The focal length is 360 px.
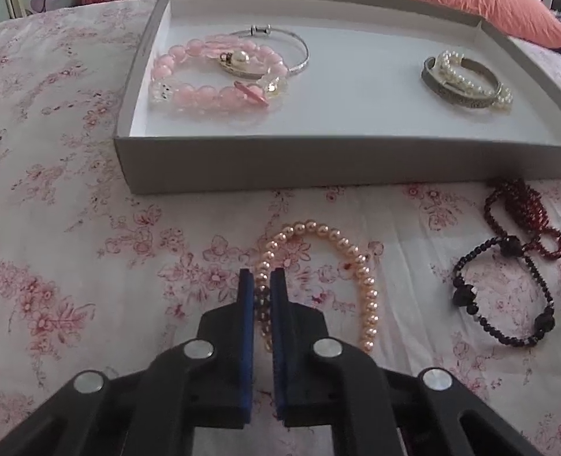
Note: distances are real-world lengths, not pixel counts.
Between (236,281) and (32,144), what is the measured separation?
0.144 meters

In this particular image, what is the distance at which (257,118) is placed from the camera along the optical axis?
0.189m

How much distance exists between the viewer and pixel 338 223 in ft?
0.514

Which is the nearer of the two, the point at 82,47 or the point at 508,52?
the point at 82,47

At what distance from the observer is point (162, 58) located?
0.647 feet

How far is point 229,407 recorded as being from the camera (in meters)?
0.065

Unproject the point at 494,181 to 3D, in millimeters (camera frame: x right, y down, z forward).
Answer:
(126, -24, 180)

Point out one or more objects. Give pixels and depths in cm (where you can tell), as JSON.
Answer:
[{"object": "black bead bracelet", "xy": [505, 296]}, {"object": "grey shallow box", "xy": [355, 158], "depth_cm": 14.9}, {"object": "dark red bead string", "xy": [522, 214]}, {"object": "peach pearl bracelet", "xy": [355, 272]}, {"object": "thin silver bangle", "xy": [297, 49]}, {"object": "silver cuff", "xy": [460, 91], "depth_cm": 23.4}]

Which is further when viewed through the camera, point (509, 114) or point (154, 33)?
point (509, 114)

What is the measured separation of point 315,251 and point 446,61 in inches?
8.52

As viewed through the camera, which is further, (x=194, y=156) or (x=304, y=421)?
(x=194, y=156)

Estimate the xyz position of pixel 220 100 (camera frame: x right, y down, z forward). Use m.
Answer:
(-0.032, -0.069, 0.182)

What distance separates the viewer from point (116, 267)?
0.132 metres

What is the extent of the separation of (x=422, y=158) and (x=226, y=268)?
0.102 metres

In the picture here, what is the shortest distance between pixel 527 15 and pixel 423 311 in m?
1.374

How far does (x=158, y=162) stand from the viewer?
0.135 metres

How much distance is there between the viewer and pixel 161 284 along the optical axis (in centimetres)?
13.1

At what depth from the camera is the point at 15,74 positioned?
7.91 inches
